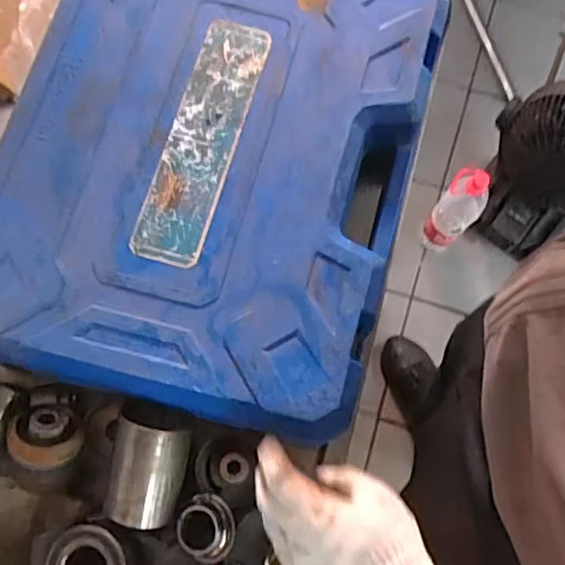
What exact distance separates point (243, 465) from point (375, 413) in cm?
85.9

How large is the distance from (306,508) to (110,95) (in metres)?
0.470

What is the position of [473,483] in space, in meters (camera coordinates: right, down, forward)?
(0.168, 0.178, 0.519)

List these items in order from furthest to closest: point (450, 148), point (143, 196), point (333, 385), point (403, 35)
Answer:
point (450, 148) → point (403, 35) → point (143, 196) → point (333, 385)

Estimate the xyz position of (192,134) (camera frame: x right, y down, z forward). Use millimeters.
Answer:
(-91, -148, 619)

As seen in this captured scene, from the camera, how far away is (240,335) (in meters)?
0.547

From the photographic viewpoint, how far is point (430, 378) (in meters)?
1.265

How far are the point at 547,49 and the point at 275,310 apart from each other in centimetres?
154.4

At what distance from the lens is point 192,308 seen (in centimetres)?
55.4

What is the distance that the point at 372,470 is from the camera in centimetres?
135.1

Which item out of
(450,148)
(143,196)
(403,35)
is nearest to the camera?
(143,196)

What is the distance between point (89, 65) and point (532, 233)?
114.5cm

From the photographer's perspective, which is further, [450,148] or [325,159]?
[450,148]

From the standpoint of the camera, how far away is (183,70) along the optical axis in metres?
0.652

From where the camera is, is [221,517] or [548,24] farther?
[548,24]

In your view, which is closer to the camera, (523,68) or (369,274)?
(369,274)

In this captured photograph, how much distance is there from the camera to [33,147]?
2.034ft

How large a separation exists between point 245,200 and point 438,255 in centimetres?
98.3

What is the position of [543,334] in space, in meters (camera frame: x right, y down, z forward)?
(0.147, 0.029, 0.338)

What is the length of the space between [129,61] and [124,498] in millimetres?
453

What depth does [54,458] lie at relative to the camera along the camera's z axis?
0.567 metres

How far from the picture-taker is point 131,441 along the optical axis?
538mm

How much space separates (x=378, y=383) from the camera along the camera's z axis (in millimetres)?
1378
